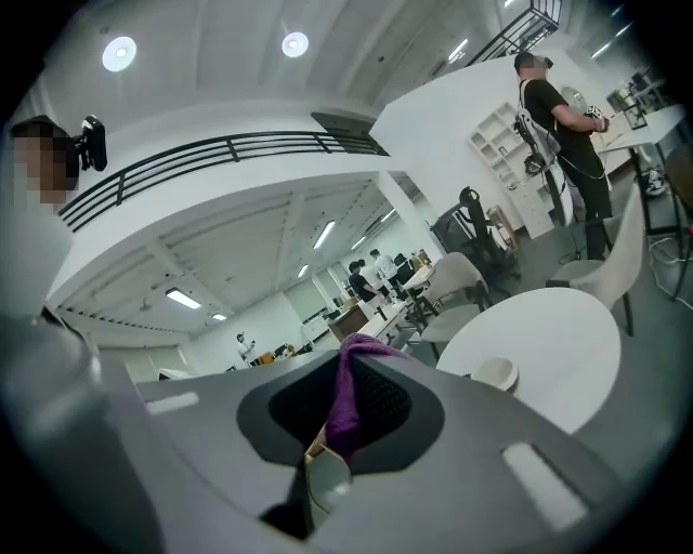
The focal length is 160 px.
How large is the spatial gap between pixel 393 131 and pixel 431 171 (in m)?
1.31

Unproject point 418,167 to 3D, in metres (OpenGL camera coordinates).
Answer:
(1.524, 2.177, -3.008)

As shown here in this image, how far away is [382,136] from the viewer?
3.24 meters

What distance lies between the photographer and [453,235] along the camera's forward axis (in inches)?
75.44

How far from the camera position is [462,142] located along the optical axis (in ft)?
7.01

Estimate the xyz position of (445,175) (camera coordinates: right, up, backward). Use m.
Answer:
(1.936, 1.834, -2.682)

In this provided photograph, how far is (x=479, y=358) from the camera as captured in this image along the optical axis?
1.185ft

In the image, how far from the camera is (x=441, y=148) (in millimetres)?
2482

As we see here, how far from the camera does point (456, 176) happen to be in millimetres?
2535

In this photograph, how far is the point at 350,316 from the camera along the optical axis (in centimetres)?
373.3

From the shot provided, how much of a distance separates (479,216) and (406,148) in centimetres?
274.8

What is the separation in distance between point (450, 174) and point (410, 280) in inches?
87.77

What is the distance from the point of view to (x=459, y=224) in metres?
1.80

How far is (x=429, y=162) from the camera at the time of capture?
9.172 ft

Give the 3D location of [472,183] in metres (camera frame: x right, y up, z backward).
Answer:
(2.295, 1.566, -2.357)
